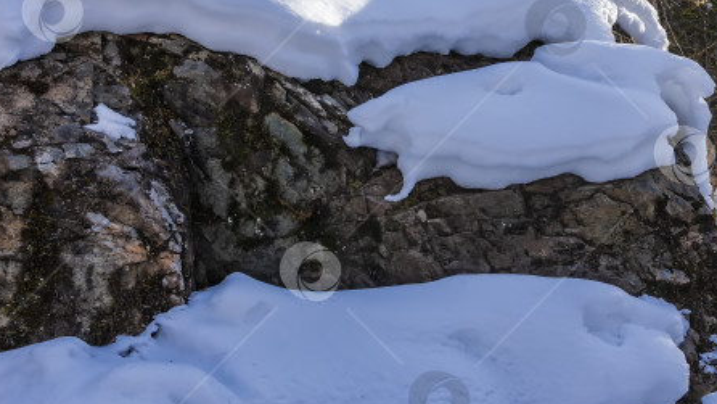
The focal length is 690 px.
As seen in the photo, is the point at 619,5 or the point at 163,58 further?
the point at 619,5

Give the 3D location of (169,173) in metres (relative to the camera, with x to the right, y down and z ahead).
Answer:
(-0.71, -0.11, 2.64)

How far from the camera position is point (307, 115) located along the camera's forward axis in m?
2.90

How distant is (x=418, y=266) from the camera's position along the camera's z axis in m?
2.90

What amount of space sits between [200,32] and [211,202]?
2.22 feet

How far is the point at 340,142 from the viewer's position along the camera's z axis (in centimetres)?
293

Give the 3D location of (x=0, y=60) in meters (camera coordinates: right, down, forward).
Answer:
(-1.23, -0.49, 2.45)

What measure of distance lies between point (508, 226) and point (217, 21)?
1476 millimetres

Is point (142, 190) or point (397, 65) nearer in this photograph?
point (142, 190)

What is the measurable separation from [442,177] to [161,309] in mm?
1254

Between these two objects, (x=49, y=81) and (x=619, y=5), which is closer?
(x=49, y=81)

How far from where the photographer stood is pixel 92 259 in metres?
2.41

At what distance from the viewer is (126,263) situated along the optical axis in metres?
2.43

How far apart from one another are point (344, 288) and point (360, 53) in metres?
1.05

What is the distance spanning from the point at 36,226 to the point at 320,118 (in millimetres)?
1146

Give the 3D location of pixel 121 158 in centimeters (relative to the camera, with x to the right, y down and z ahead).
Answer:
(-85, -16, 253)

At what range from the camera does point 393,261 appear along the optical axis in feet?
9.48

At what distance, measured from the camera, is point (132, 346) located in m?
2.34

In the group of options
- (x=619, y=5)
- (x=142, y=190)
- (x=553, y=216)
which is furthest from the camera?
(x=619, y=5)

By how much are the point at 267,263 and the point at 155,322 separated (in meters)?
0.52

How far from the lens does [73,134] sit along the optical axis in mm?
2507

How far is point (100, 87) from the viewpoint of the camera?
264cm

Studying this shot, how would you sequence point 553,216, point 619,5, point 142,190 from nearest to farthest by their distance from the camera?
point 142,190
point 553,216
point 619,5
